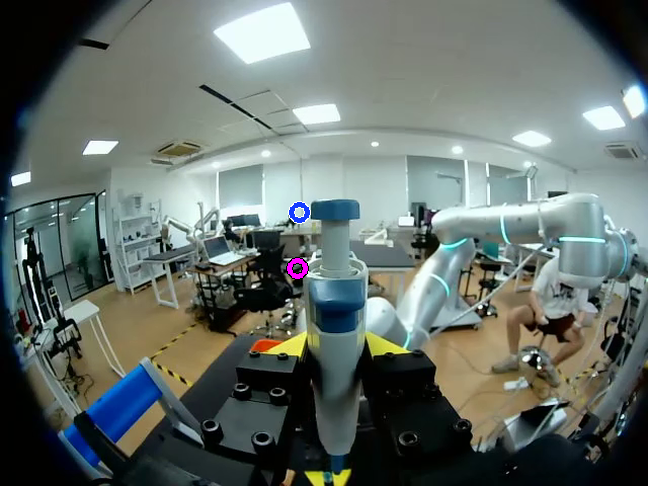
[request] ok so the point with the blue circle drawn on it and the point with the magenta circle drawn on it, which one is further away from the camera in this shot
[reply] The point with the blue circle drawn on it
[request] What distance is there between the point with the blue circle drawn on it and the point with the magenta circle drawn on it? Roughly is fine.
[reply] About 3.0 m
